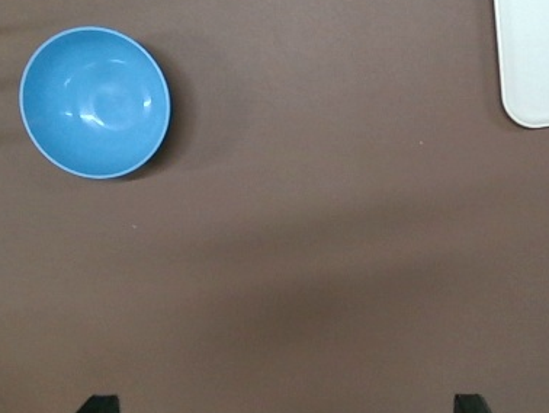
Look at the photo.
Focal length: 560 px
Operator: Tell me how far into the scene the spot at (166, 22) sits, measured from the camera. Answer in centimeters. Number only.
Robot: 54.7
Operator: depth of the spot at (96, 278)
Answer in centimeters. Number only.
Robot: 60.1
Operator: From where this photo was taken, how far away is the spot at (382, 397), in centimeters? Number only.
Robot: 60.1
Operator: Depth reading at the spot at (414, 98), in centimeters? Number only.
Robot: 54.1
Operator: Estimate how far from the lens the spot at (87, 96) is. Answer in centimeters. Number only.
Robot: 55.1
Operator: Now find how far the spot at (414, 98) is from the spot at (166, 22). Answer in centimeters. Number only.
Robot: 25.1
